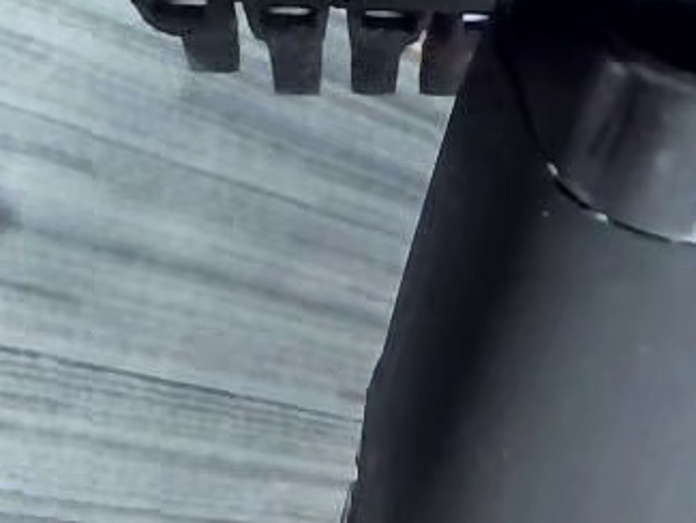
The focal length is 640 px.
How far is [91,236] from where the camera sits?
0.555m

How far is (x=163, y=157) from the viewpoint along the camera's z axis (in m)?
0.571

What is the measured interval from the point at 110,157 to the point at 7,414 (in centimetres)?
21.9

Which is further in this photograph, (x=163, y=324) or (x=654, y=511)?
(x=163, y=324)

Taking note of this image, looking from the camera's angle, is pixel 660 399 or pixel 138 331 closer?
pixel 660 399

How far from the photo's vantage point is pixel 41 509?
1.814 ft

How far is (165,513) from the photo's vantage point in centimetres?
58.3

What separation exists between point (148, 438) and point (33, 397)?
0.097 m

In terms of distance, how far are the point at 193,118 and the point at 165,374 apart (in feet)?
0.739

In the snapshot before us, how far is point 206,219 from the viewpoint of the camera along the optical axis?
585mm

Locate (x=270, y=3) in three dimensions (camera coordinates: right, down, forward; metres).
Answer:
(-0.012, -0.038, 0.093)

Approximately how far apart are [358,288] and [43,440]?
0.291 meters

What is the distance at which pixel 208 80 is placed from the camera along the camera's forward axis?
1.905ft

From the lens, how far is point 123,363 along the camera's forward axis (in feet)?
1.861

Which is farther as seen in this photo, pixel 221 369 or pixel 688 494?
pixel 221 369

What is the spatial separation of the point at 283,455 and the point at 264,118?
1.023 feet

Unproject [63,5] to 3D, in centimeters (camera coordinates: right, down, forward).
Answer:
(-24.1, -21.7, 54.1)

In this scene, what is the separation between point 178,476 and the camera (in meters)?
0.585

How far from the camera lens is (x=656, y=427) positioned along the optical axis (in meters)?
0.048

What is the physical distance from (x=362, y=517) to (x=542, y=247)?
35 mm

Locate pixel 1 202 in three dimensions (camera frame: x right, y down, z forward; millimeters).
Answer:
(-278, -49, 533)
